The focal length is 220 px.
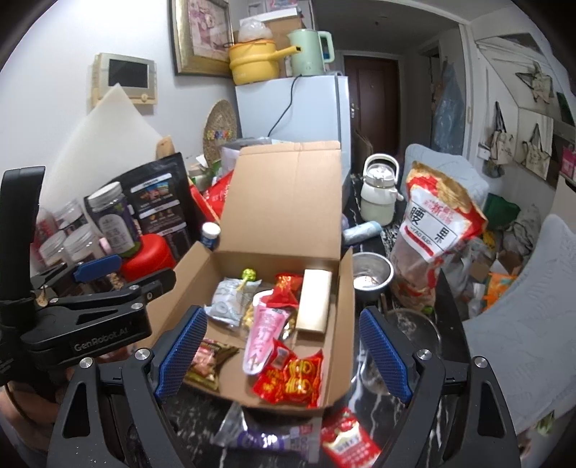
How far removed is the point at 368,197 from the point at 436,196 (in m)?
0.27

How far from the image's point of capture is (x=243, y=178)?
44.1cm

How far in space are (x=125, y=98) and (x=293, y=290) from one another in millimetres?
606

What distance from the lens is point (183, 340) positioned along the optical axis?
0.08 metres

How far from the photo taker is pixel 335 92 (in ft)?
2.50

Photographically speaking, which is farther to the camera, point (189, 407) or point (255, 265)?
point (255, 265)

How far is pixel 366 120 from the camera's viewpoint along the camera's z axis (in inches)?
120.14

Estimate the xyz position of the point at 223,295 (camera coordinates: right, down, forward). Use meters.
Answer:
(-0.103, 0.084, 0.363)

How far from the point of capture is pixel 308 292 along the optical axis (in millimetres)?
340

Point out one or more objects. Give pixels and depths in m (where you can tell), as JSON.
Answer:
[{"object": "big cashew bag", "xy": [436, 230], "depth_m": 0.276}, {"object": "red sachet", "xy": [347, 439]}, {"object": "purple wrapper", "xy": [266, 441]}]

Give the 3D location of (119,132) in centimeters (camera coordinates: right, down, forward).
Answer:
(-39.9, -27.5, 37.7)

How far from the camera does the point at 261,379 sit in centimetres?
24.3

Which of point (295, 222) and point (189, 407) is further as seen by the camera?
point (295, 222)

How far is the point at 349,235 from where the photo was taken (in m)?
0.51

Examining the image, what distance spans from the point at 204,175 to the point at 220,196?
205 mm

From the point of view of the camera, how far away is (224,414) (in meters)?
0.24

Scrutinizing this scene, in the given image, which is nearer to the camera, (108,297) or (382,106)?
(108,297)

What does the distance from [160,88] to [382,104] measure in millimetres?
3518
